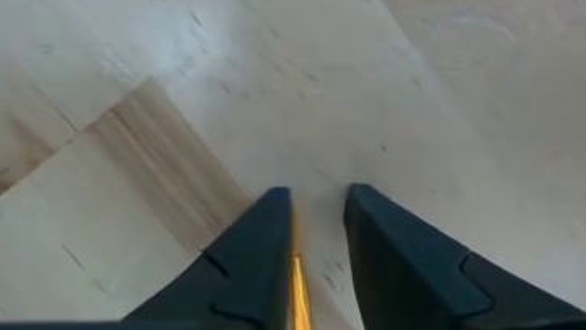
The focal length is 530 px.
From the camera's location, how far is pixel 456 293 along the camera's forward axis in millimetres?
66

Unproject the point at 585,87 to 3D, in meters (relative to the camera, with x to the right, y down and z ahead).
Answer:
(0.049, -0.013, 0.088)

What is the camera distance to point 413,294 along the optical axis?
73 mm

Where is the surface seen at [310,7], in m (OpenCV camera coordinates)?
(0.003, -0.025, 0.084)

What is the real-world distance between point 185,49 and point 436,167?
4.8 cm

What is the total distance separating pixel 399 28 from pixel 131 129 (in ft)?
0.159

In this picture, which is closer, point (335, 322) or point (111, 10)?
point (111, 10)

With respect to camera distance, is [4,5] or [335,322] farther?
[335,322]

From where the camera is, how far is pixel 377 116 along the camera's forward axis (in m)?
0.090

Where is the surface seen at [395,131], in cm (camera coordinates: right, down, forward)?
(1.8, -0.6, 9.1)

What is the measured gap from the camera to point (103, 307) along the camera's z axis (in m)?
0.104

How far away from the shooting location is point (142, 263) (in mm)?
101

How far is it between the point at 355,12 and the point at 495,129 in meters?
0.031

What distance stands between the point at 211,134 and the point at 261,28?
2.0 centimetres

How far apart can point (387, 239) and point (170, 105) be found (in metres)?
0.042

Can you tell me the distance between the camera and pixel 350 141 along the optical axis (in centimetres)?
9.2

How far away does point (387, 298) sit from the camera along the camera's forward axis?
83 mm

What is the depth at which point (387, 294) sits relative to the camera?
8.3 cm

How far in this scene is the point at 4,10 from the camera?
85 millimetres
